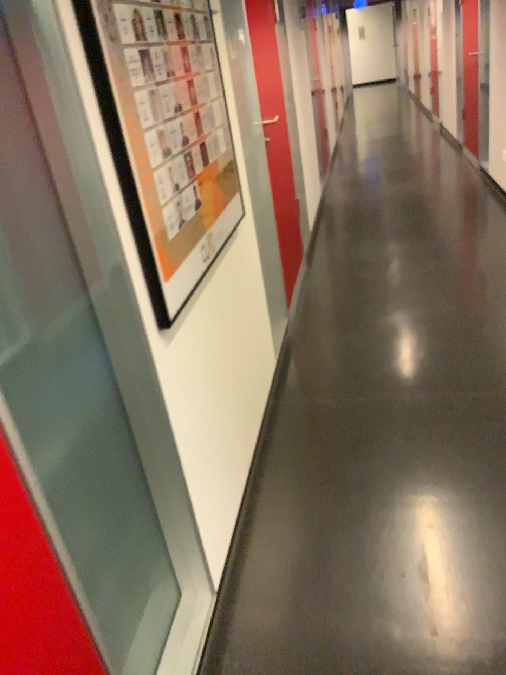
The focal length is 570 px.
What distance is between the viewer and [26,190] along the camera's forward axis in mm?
959

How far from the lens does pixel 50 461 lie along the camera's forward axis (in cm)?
91

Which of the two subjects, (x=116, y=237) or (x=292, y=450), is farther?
(x=292, y=450)

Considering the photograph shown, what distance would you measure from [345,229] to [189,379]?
3302 millimetres

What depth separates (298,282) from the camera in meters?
3.58

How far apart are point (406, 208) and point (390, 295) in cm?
181

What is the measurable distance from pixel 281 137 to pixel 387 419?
67.3 inches

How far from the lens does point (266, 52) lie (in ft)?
9.29

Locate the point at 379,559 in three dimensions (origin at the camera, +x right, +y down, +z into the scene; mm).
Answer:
(365, 654, 1625)

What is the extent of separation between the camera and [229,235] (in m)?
1.88

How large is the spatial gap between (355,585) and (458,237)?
3068mm

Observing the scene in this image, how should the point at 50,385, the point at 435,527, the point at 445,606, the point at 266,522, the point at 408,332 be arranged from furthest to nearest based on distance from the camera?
1. the point at 408,332
2. the point at 266,522
3. the point at 435,527
4. the point at 445,606
5. the point at 50,385

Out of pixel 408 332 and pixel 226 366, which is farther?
pixel 408 332

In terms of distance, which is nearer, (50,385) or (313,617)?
(50,385)

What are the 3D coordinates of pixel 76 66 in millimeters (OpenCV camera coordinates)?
(-302, -455, 979)

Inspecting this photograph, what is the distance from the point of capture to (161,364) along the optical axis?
48.9 inches

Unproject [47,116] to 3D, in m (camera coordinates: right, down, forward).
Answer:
(-0.36, -0.38, 1.00)

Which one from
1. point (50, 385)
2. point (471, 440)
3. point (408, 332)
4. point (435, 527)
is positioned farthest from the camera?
point (408, 332)

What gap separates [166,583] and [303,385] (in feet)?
4.14

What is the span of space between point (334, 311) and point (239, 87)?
144 centimetres

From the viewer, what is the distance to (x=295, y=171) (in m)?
4.05

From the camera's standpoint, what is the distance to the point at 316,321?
3.11 meters

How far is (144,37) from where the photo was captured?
1202 mm
